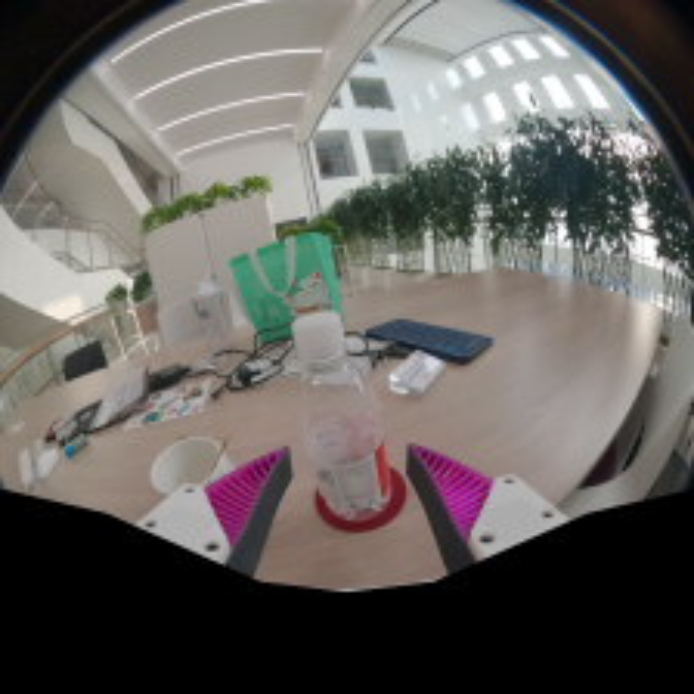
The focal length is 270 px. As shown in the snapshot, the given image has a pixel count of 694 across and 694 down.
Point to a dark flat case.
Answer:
[429,339]

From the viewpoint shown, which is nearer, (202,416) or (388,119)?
(202,416)

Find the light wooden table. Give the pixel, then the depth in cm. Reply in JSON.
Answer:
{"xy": [543, 388], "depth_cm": 25.6}

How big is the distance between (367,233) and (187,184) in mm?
4517

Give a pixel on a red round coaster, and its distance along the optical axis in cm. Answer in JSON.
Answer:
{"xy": [364, 518], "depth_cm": 16.7}

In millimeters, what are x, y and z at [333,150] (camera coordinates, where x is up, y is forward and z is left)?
(4419, 4944, 355)

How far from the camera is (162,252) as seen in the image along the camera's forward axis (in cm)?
235.1

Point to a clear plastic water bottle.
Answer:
[339,419]

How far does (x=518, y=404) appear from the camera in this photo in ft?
0.81

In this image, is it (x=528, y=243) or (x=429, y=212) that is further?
(x=429, y=212)

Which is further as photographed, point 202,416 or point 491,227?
point 491,227

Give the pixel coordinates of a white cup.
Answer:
[193,463]

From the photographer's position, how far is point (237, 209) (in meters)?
2.49

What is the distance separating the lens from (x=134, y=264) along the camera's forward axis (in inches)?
168.78

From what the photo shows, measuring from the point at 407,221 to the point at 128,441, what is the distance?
363.2cm

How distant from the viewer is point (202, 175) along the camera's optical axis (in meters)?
4.59

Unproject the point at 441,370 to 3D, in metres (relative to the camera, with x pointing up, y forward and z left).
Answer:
(-0.034, 0.355, -0.127)

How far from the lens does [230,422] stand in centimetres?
33.1

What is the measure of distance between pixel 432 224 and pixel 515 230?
1082mm

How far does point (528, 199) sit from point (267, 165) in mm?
5545

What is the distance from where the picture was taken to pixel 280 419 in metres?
0.32

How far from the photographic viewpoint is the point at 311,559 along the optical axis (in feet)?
0.45

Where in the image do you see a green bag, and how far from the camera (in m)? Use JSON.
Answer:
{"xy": [289, 286], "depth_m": 0.647}
